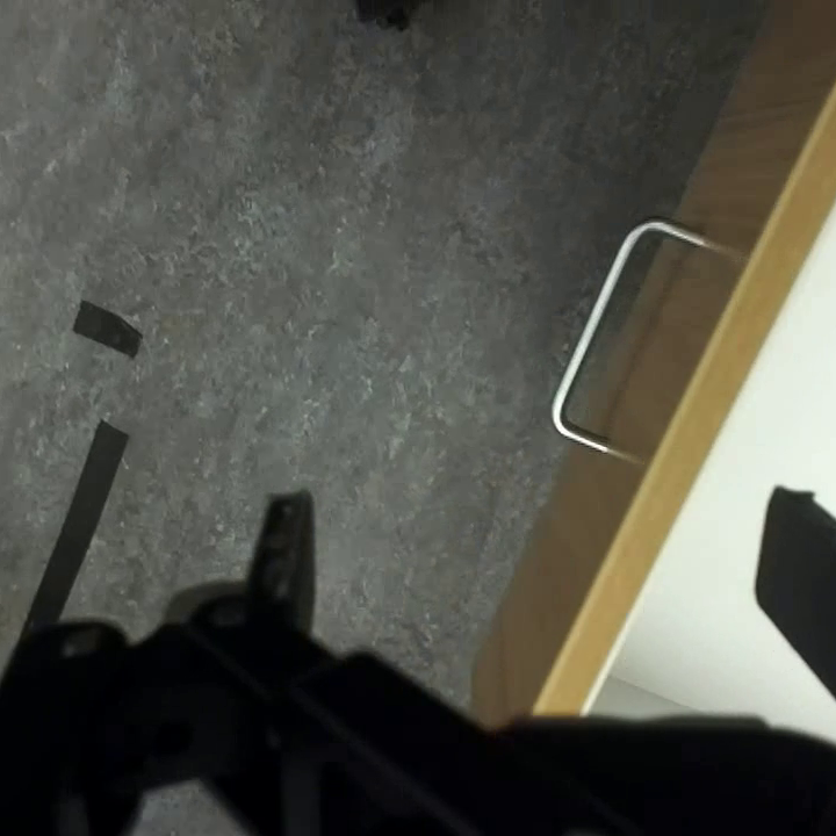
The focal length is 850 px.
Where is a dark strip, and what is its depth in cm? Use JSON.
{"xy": [100, 323], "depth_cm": 121.0}
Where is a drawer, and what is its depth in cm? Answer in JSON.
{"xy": [833, 48], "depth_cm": 30.6}
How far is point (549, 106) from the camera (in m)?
1.07
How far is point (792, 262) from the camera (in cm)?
30.5
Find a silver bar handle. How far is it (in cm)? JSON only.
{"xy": [657, 224], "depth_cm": 37.0}
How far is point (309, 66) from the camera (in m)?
1.09
